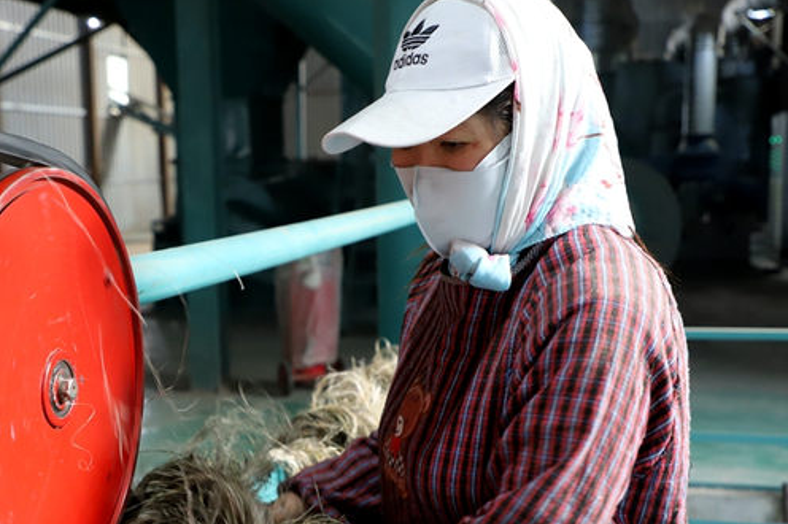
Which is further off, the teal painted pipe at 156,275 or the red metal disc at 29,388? The teal painted pipe
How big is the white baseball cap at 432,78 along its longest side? Around 25 cm
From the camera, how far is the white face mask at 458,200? Around 180 cm
